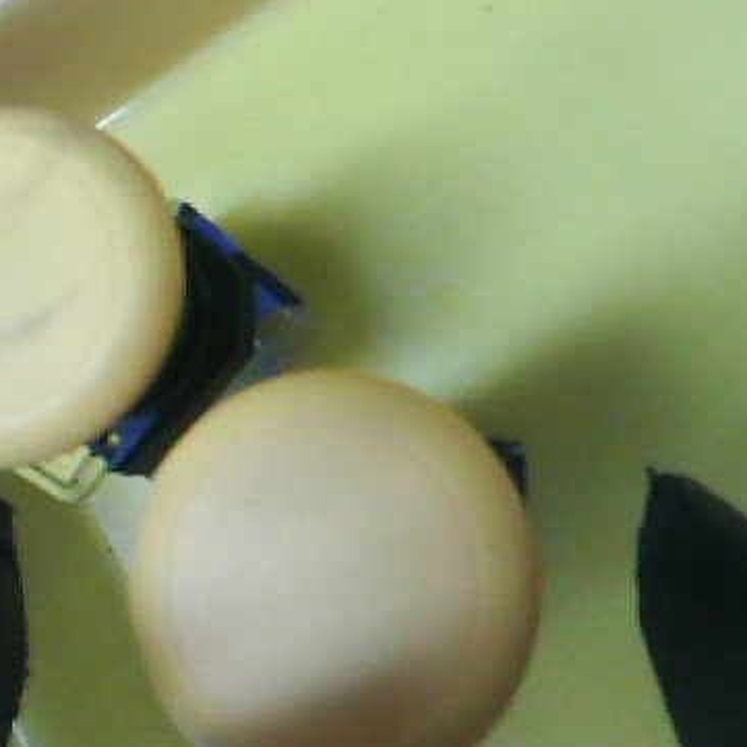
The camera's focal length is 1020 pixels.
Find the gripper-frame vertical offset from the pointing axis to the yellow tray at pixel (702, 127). You'd move 36 mm up.
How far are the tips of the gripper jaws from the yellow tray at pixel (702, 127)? Estimated at 102 mm.
